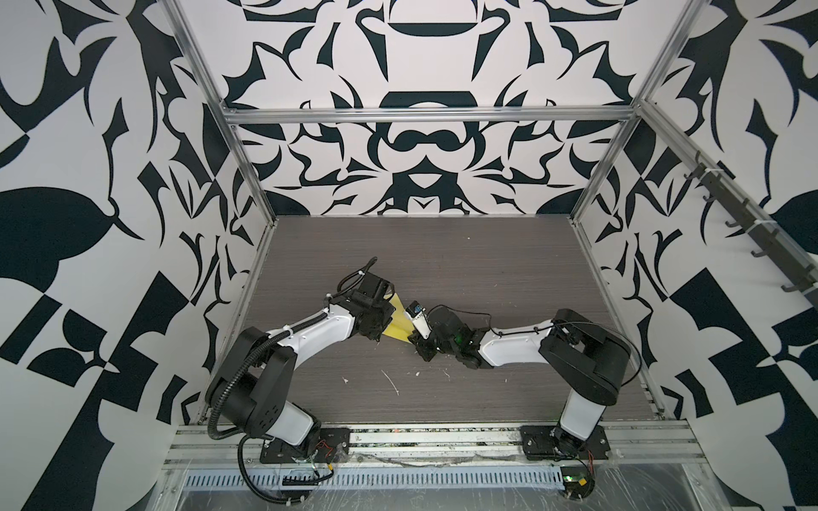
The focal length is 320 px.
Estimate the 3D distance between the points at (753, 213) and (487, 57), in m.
0.67
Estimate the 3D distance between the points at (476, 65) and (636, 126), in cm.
52.9
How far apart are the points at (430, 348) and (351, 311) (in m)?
0.27
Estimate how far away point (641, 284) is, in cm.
94.6
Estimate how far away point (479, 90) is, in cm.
92.4
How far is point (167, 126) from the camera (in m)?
0.76
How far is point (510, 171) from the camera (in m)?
1.15
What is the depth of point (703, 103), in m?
0.75
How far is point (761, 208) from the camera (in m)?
0.62
